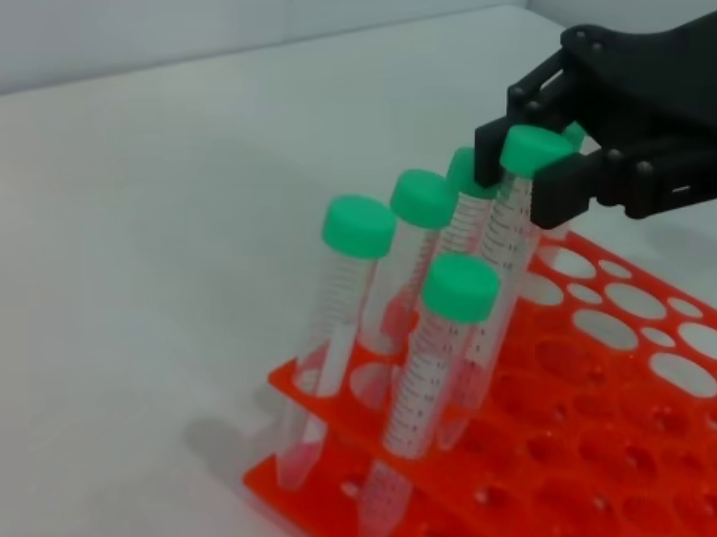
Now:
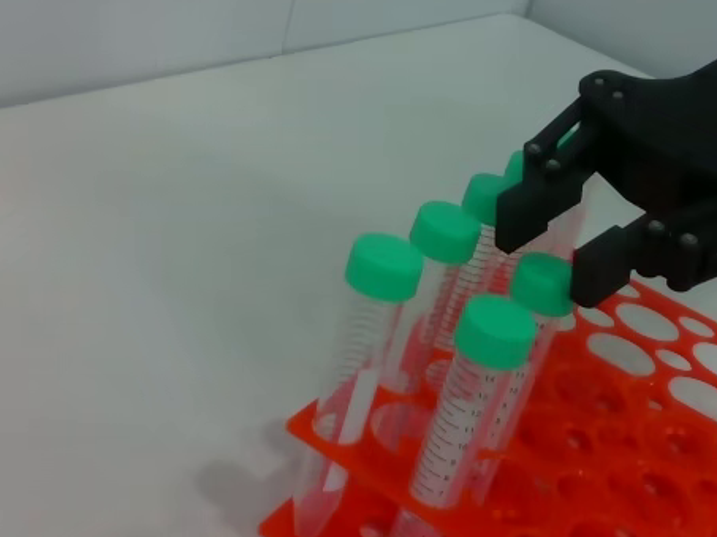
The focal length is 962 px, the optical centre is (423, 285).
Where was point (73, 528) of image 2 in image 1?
[65, 475]
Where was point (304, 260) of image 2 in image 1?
[299, 235]
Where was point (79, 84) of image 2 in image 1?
[86, 65]
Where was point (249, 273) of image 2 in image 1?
[244, 246]
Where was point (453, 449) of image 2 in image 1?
[420, 400]
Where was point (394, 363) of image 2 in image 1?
[374, 323]
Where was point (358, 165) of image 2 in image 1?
[357, 147]
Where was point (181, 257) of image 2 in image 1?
[179, 229]
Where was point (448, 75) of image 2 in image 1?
[451, 63]
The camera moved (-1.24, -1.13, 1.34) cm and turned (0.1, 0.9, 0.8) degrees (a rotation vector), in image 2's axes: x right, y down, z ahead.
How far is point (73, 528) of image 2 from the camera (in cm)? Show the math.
In image 1: (65, 475)
Lens distortion: small
Corrected for the turn = (65, 475) rotated by (-0.1, -0.9, -0.8) degrees = (50, 483)
Parallax in y = 483 − 528 = -45 px
Pixels from centre = 483 − 285 = 198 px
Depth = (focal length × move down − pixels from centre × move ahead) / parallax = (962 × (-1.13) − 198 × 1.34) / (-45) = (-1087.06 − 265.32) / (-45) = -1352.38 / (-45) = 30.1 cm
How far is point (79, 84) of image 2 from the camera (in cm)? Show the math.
In image 1: (86, 65)
Lens distortion: small
Corrected for the turn = (86, 65) rotated by (-0.1, -0.9, -0.8) degrees = (66, 70)
Parallax in y = 70 − 84 = -14 px
Pixels from centre = 70 − 285 = -215 px
Depth = (focal length × move down − pixels from centre × move ahead) / parallax = (962 × (-1.13) − (-215) × 1.34) / (-14) = (-1087.06 − (-288.1)) / (-14) = -798.96 / (-14) = 57.1 cm
